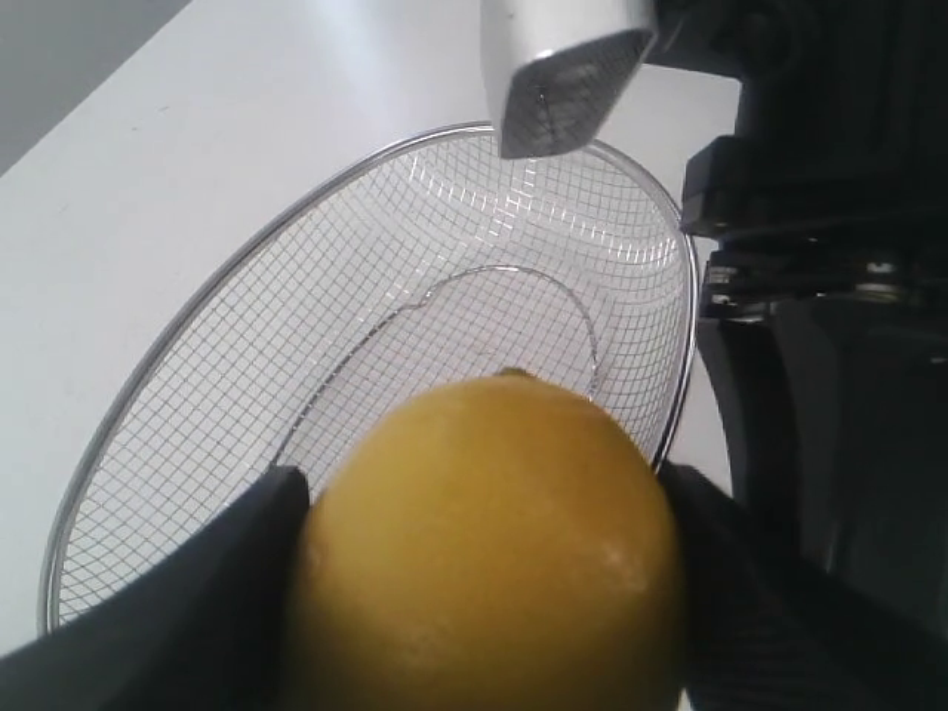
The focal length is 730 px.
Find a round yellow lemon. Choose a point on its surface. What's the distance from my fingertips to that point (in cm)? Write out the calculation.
Where the fingertips would meet: pixel (481, 517), depth ≈ 12.0 cm
Round yellow lemon: pixel (492, 563), depth ≈ 8.6 cm
Forward = object depth − fingertip depth = 8.6 − 12.0 = -3.4 cm
Right of the fingertips ≈ 0.1 cm
Down from the fingertips ≈ -0.4 cm
Straight-line distance = √(forward² + right² + down²) = √((-3.4)² + 0.1² + (-0.4)²) = 3.4 cm
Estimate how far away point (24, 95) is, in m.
0.691
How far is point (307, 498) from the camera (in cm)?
11.4
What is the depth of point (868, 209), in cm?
11.6
